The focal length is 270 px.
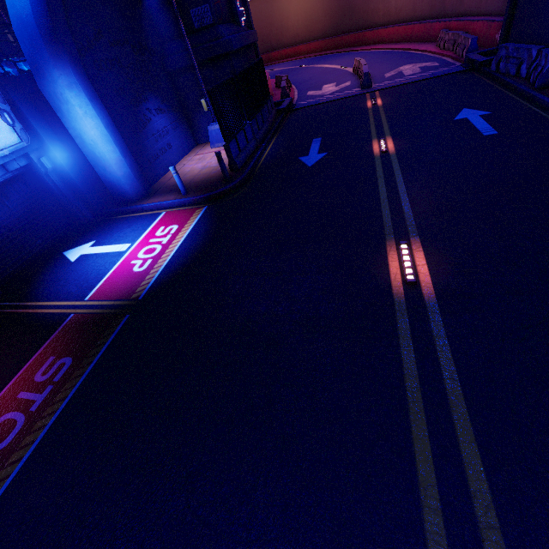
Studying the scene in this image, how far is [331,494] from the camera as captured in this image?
309 centimetres

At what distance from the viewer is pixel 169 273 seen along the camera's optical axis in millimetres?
7137

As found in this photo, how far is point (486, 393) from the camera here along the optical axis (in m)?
3.44

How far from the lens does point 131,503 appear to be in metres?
3.50

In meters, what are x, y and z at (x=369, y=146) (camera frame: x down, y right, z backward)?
(-4.68, 3.46, -10.02)

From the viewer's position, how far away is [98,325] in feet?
20.6

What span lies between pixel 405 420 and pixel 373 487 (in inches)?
33.6

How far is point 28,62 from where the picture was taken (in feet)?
27.9

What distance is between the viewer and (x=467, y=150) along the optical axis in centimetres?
802

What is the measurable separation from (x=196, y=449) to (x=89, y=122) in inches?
423

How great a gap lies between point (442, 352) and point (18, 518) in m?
6.26

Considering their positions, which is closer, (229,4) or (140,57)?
(140,57)

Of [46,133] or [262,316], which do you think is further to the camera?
[46,133]

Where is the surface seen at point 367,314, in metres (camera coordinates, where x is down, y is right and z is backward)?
(0.69, 1.60, -4.73)

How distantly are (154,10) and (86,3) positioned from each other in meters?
3.87

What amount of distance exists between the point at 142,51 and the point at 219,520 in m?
16.1

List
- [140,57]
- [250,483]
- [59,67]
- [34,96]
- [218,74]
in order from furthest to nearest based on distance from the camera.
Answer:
[218,74], [140,57], [34,96], [59,67], [250,483]

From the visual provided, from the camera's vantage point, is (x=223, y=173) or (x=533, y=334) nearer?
(x=533, y=334)

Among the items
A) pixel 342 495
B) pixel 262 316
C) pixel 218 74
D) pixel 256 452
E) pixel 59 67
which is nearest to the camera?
pixel 342 495

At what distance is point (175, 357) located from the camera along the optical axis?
5.06 metres

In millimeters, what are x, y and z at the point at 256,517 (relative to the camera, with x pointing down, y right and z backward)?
(2748, -208, -3102)

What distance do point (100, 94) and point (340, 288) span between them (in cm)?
1107

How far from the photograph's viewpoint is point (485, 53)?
14.4m
